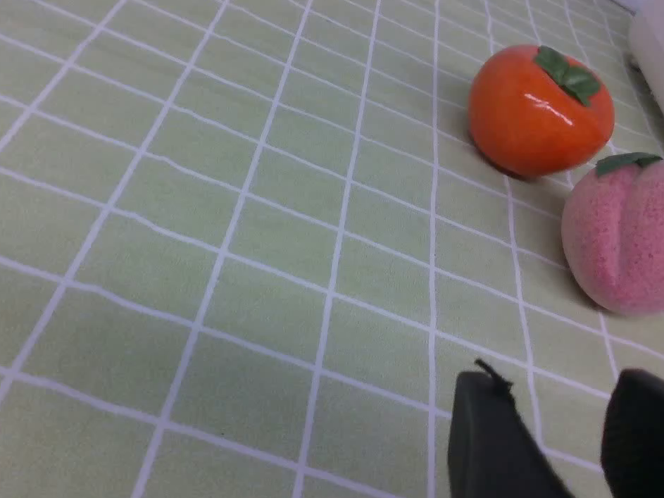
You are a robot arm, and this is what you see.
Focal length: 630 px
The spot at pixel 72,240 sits 23.1cm from the camera.
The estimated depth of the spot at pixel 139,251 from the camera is 24.1cm.
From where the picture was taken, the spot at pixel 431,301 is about 29.6cm away.
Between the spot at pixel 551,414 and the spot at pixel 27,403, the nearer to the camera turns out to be the spot at pixel 27,403.
